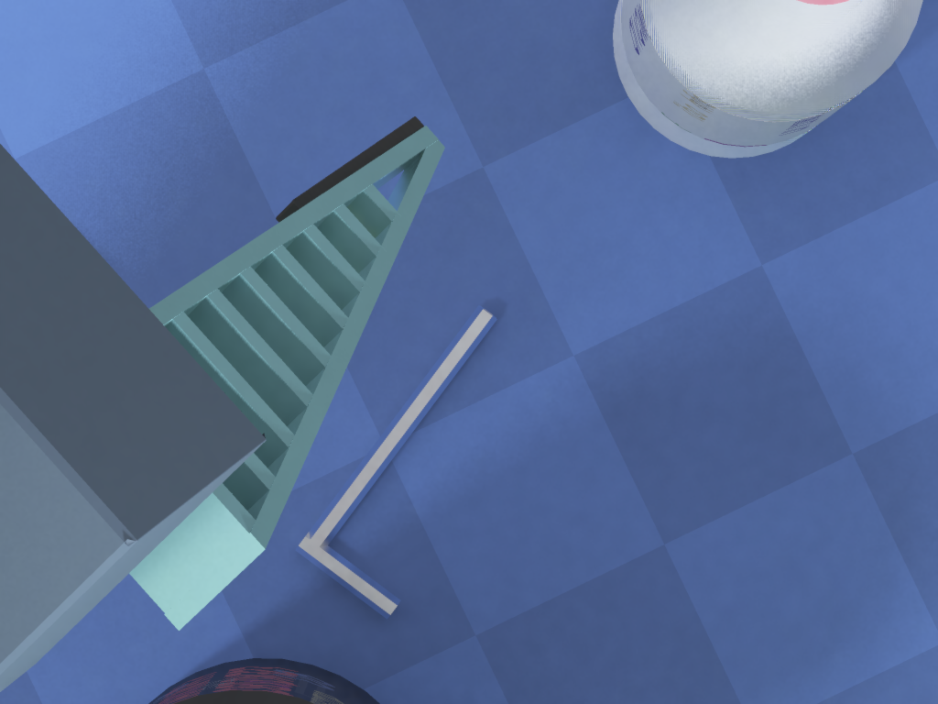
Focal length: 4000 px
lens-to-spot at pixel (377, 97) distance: 99.3 cm
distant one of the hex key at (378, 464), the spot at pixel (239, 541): The hex key at (378, 464)
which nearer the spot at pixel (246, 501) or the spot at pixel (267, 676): The spot at pixel (246, 501)
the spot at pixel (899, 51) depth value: 85.6 cm
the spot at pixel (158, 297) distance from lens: 99.1 cm
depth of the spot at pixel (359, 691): 96.9 cm
